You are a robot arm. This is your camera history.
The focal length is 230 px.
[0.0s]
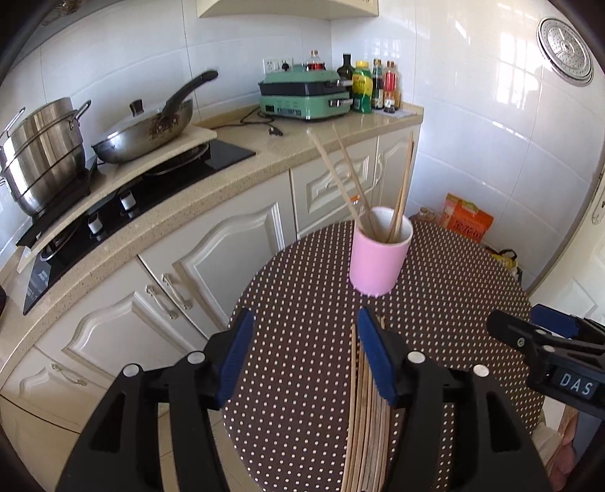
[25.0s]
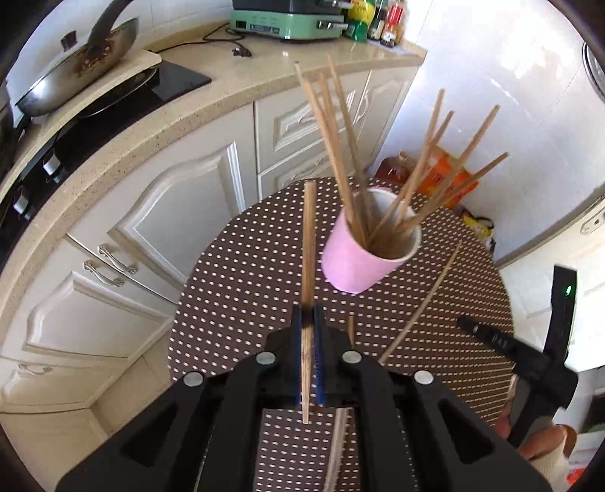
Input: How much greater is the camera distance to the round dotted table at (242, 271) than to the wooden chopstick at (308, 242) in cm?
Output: 15.9 centimeters.
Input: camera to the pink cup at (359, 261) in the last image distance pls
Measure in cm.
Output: 19.8 centimeters.
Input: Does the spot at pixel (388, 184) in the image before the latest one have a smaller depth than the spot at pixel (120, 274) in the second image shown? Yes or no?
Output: No.
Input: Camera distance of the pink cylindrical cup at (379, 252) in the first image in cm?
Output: 27.2 centimeters.
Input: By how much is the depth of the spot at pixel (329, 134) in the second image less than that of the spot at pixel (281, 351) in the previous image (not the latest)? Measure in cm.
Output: 14.6 centimeters.
